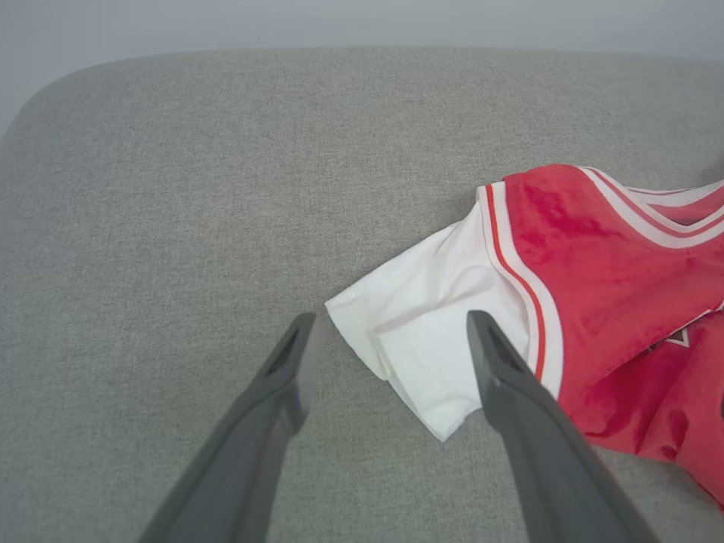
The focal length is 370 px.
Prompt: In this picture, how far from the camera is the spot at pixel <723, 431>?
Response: 6.0 in

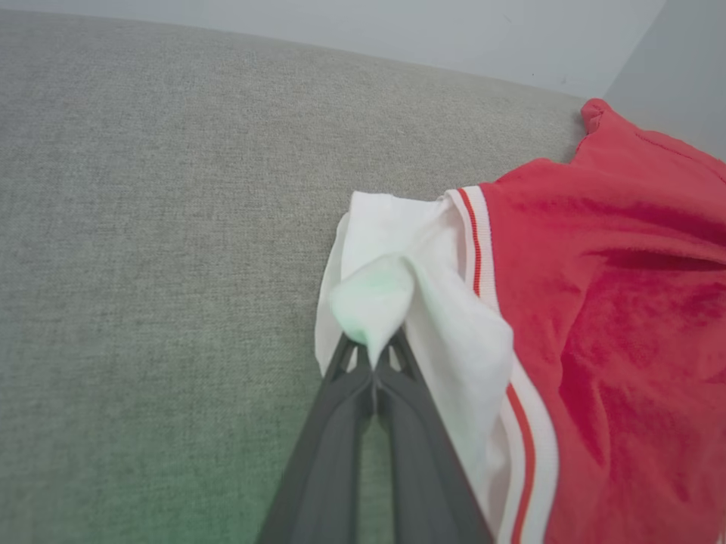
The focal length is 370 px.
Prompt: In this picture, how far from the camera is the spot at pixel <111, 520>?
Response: 4.1 in

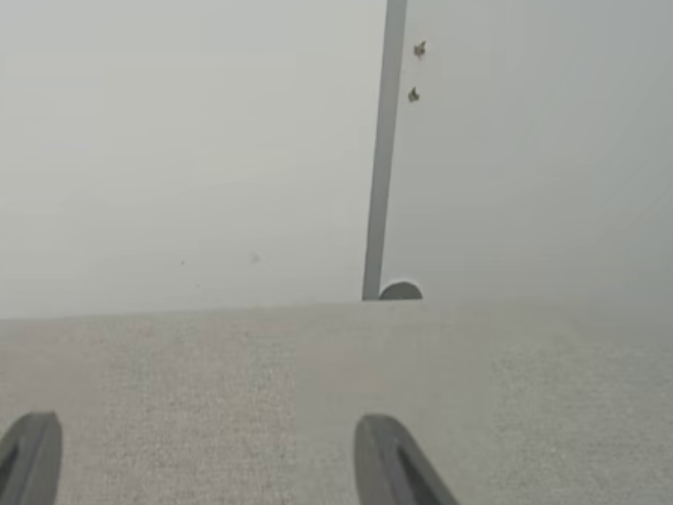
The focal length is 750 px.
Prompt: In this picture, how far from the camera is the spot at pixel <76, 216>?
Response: 24.0 in

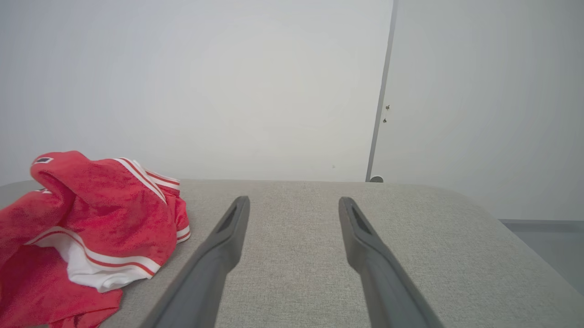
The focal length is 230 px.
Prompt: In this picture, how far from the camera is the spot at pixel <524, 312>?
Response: 8.4 in

